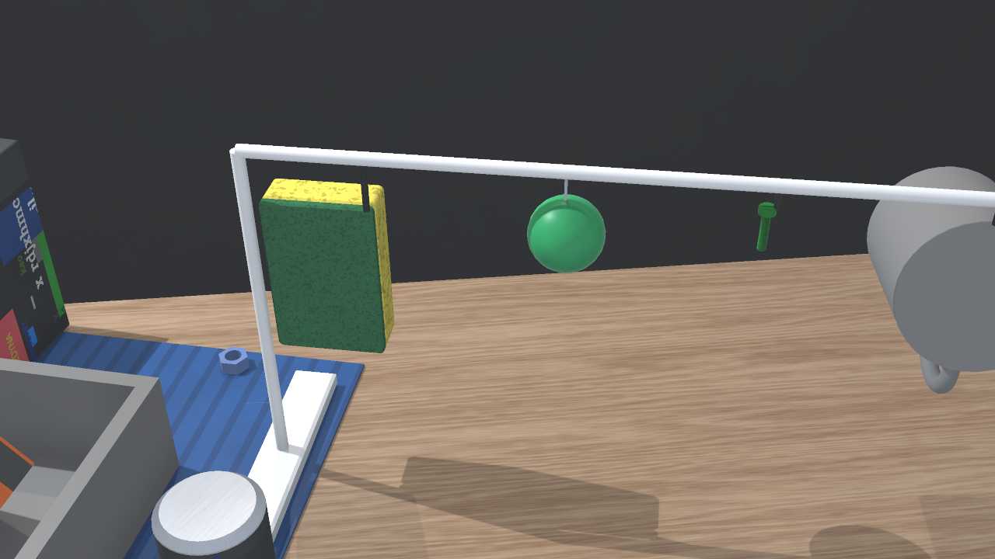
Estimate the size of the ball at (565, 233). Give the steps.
Physical span ≈ 4.2 cm
Endpoints: (538, 206), (593, 261)
Apparent span = √((593 - 538)² + (261 - 206)²) = 78 px
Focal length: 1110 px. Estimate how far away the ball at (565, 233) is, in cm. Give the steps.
Depth = focal length × physical span / apparent span = 1110 × 4.2 / 78 = 59.8 cm
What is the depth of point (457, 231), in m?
1.19
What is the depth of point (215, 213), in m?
1.14
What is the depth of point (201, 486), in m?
0.53
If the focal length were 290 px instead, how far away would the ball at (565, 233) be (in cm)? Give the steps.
Depth = focal length × physical span / apparent span = 290 × 4.2 / 78 = 15.6 cm
